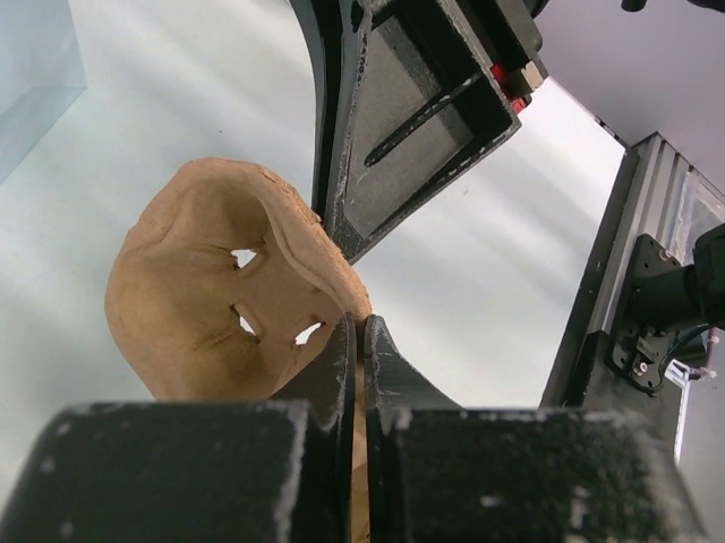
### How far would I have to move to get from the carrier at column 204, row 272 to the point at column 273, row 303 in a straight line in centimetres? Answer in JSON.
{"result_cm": 3.2}

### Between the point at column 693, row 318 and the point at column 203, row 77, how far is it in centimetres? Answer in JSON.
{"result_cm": 52.1}

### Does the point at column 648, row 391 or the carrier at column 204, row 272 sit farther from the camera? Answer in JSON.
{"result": "point at column 648, row 391"}

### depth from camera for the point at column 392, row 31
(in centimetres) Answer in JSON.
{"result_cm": 15.0}

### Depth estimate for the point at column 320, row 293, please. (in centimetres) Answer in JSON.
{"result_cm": 16.9}

